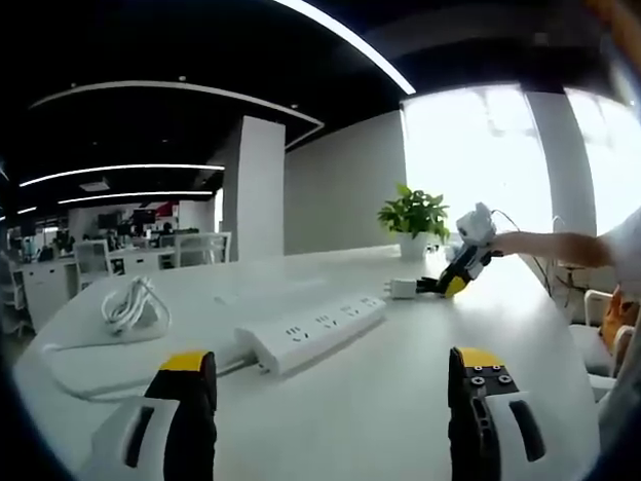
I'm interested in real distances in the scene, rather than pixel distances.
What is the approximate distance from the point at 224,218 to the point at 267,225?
68.7 cm

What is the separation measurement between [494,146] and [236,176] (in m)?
3.11

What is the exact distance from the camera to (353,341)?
0.775 ft

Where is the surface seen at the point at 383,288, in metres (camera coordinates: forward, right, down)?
(0.476, 0.145, 0.109)

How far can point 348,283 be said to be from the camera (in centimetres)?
54.7

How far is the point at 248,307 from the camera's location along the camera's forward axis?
0.37m

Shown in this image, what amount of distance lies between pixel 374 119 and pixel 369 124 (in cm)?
10.6

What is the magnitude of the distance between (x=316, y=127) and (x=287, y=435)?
12.098 ft

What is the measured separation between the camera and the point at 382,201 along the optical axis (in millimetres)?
2542

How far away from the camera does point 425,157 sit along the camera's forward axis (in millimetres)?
2128

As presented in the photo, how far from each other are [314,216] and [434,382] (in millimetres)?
3251

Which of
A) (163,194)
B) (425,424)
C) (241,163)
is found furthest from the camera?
(163,194)

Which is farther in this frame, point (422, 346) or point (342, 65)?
point (342, 65)

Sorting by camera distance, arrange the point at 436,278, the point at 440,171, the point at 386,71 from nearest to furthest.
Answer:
1. the point at 436,278
2. the point at 386,71
3. the point at 440,171

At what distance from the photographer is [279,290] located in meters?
0.49

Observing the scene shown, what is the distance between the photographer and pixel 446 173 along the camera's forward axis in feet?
6.48

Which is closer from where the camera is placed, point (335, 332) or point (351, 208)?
point (335, 332)

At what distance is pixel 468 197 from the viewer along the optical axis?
1.81 m

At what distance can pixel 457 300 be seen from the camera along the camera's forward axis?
0.34 metres

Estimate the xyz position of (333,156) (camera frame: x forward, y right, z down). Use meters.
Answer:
(3.065, 0.184, -1.246)

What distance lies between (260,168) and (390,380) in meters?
3.08

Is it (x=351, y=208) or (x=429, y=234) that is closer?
(x=429, y=234)

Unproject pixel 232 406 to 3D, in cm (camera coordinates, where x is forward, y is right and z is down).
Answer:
(12.3, -7.1, 12.9)
